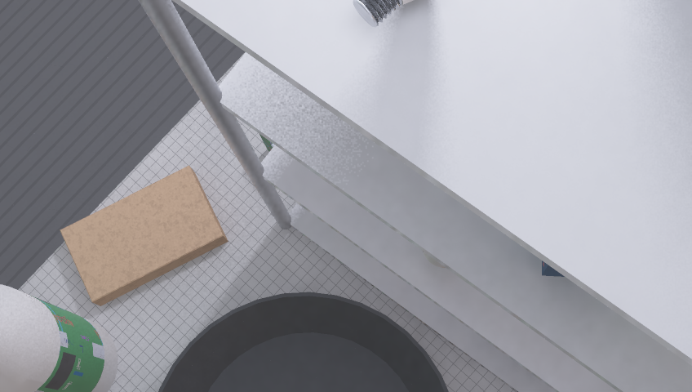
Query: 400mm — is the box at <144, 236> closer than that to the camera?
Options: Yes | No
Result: No
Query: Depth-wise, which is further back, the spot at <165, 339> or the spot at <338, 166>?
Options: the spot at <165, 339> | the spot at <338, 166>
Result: the spot at <165, 339>
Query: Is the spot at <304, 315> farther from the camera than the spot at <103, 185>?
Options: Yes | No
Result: No
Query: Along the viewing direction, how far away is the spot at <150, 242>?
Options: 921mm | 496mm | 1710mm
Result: 921mm
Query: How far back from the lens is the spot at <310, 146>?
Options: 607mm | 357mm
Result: 607mm
